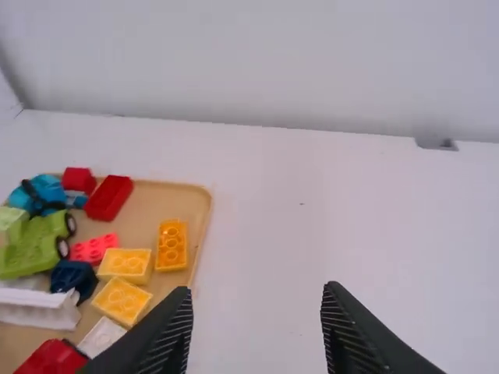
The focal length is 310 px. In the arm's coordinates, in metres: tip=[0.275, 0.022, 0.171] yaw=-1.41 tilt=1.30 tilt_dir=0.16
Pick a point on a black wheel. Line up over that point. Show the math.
Black wheel: pixel (70, 221)
Going straight down, the gripper lands: below the image
Gap right in the image ≈ -0.222 m
Gap up in the image ≈ 0.198 m
Image right, in the arm's axes = (cos(yaw), sin(yaw)) = (cos(-1.41), sin(-1.41)) = (0.160, -0.987)
Image up, in the arm's axes = (-sin(yaw), cos(yaw)) = (0.987, 0.160)
Move = gap right × image right + gap up × image up = -0.222 × (0.160, -0.987) + 0.198 × (0.987, 0.160) = (0.160, 0.251) m
New position = tip + move = (0.275, 0.022) + (0.160, 0.251) = (0.435, 0.273) m
Distance to move = √(0.160² + 0.251²) = 0.298 m
Lined up already (within 0.02 m)? 0.298 ≥ 0.02, so no
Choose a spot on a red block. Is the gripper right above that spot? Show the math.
Red block: pixel (107, 199)
Going straight down, the gripper lands: below the image
Gap right in the image ≈ -0.185 m
Gap up in the image ≈ 0.229 m
Image right, in the arm's axes = (cos(yaw), sin(yaw)) = (cos(-1.41), sin(-1.41)) = (0.160, -0.987)
Image up, in the arm's axes = (-sin(yaw), cos(yaw)) = (0.987, 0.160)
Move = gap right × image right + gap up × image up = -0.185 × (0.160, -0.987) + 0.229 × (0.987, 0.160) = (0.196, 0.219) m
New position = tip + move = (0.275, 0.022) + (0.196, 0.219) = (0.471, 0.241) m
Distance to move = √(0.196² + 0.219²) = 0.294 m
Lined up (within 0.02 m)? 0.294 ≥ 0.02, so no
